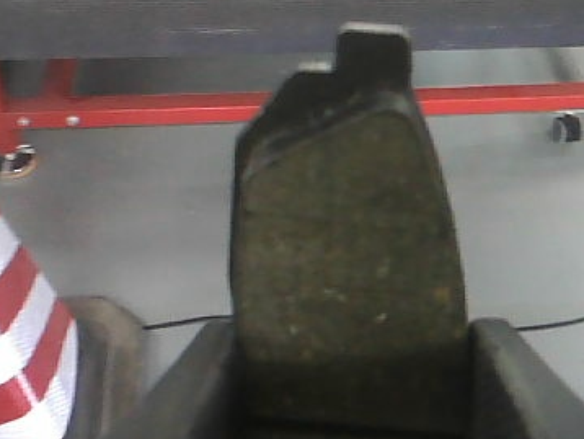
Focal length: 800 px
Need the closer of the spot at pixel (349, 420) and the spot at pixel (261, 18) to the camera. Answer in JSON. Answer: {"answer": "spot at pixel (349, 420)"}
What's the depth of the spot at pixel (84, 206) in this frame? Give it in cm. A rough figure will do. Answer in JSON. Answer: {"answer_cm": 149}
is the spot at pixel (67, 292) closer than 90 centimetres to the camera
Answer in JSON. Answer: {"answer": false}
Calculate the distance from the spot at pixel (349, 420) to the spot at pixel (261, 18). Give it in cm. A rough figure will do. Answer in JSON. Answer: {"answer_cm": 48}
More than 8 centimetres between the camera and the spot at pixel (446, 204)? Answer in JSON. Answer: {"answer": true}
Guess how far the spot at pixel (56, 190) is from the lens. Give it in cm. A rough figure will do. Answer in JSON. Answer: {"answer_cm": 151}
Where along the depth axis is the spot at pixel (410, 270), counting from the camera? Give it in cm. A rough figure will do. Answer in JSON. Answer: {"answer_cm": 11}
